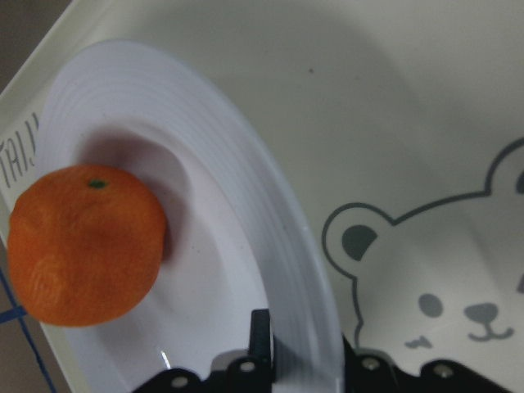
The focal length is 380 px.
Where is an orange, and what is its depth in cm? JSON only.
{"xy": [88, 224], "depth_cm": 14.8}
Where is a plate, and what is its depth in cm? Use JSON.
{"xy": [128, 108], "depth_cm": 14.1}
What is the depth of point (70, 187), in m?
0.155
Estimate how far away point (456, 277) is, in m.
0.148
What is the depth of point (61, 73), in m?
0.155
